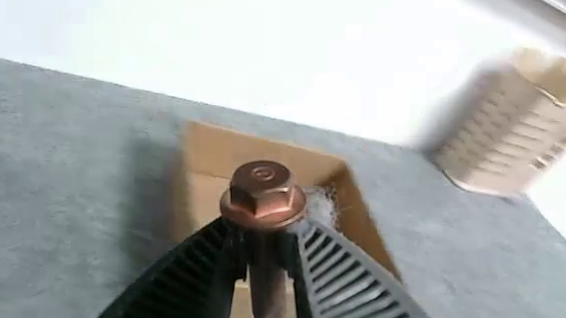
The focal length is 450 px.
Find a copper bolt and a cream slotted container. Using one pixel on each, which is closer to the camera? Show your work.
Copper bolt: pixel (263, 200), depth ~ 10.2 cm
Cream slotted container: pixel (518, 127), depth ~ 54.3 cm
Compare the depths: 10.2 < 54.3
Answer: copper bolt
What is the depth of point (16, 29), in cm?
38.1
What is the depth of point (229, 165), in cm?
39.5
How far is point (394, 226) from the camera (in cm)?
47.0
